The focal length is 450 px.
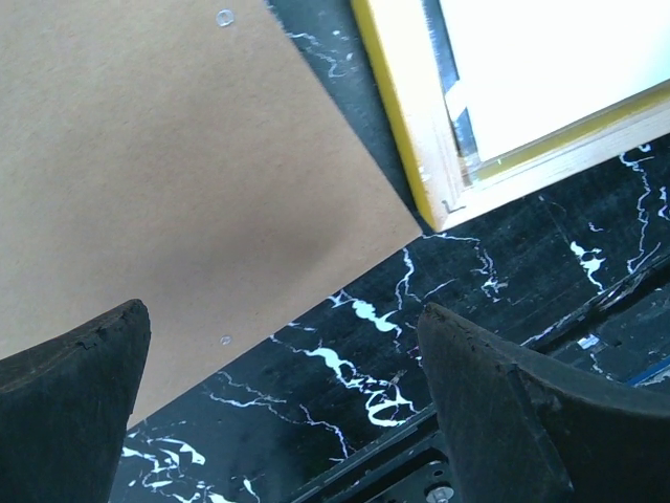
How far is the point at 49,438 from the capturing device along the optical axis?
0.08 m

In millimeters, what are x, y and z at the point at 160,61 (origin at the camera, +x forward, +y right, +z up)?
(143, -57, 62)

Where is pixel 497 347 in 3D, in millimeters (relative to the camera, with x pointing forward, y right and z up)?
(106, 36, -22)

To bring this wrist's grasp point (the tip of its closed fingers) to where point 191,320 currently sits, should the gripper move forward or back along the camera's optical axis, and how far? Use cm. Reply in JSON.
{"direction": "forward", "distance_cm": 5.2}

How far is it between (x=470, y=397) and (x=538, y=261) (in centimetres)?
14.2

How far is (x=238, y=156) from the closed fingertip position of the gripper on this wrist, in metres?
0.06

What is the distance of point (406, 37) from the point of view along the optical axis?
0.471 ft

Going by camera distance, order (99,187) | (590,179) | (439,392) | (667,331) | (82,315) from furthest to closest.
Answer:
1. (667,331)
2. (590,179)
3. (82,315)
4. (99,187)
5. (439,392)

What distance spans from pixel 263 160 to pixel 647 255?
0.667 feet

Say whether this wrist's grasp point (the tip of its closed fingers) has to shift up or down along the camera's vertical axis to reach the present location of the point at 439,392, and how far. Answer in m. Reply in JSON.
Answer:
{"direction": "down", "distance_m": 0.021}

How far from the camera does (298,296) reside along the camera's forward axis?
8.11 inches

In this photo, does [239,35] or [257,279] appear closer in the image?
[239,35]

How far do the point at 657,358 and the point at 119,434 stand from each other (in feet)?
1.03

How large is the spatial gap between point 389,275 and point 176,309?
0.10 meters

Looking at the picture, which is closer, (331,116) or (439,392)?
(439,392)

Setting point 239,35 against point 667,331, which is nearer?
point 239,35

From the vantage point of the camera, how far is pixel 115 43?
0.450 feet

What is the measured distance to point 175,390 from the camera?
22.1 centimetres

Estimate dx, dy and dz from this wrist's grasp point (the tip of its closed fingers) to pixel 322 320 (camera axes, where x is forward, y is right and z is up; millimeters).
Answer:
(74, 11, -14)

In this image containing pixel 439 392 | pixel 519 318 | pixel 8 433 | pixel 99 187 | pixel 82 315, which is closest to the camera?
pixel 8 433

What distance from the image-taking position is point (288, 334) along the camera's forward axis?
0.22 meters

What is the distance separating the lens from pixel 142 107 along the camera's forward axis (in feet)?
0.49

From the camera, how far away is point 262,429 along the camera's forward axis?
257 mm

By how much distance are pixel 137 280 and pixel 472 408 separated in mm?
139

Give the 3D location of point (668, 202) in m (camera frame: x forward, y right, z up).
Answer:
(0.229, 0.157, 0.023)

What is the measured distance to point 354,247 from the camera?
7.82 inches

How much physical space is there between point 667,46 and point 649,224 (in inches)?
3.83
